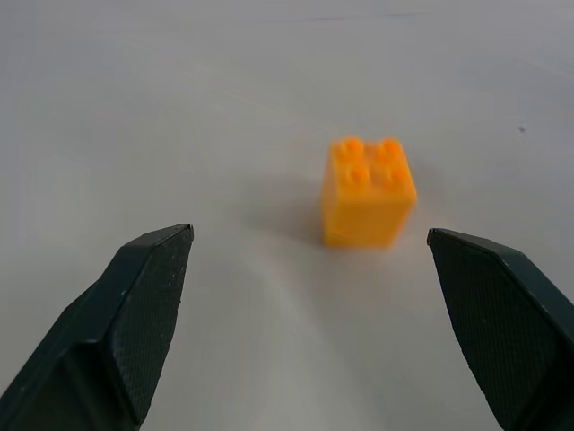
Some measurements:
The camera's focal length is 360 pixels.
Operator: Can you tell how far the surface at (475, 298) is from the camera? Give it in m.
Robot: Roughly 0.077 m from the viewpoint.
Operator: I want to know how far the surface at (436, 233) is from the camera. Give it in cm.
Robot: It's about 9.8 cm away.
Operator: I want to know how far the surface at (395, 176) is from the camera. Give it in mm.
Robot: That's 142 mm.
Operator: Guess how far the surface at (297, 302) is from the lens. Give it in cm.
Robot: 14.2 cm from the camera.
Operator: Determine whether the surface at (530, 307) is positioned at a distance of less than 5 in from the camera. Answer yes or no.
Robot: yes
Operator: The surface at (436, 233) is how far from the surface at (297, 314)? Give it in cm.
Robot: Best guess: 6.4 cm.
